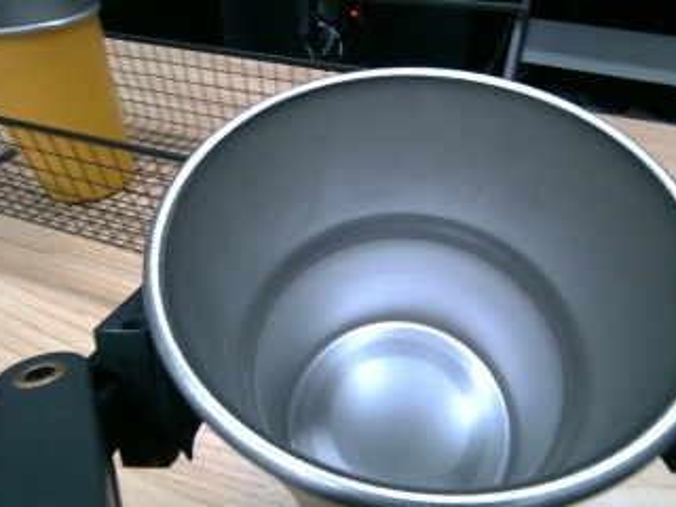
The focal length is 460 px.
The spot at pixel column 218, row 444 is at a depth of 0.191 metres.
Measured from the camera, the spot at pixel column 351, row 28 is 1.875 metres away.
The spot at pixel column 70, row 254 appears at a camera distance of 0.283 metres.
